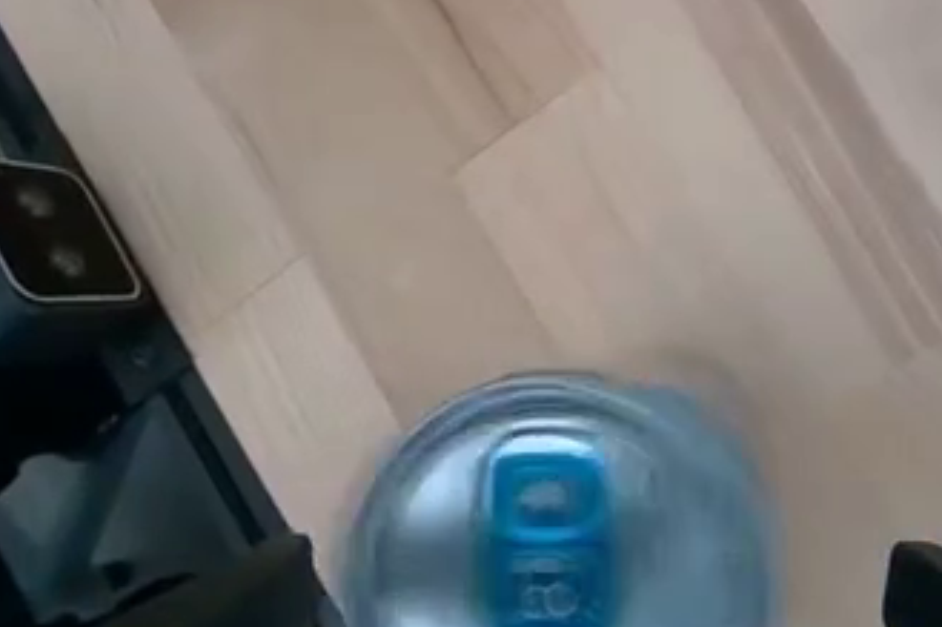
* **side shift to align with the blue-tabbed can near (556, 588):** Left: 6 mm.
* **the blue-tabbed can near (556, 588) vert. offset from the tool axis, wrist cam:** Down: 10 mm.
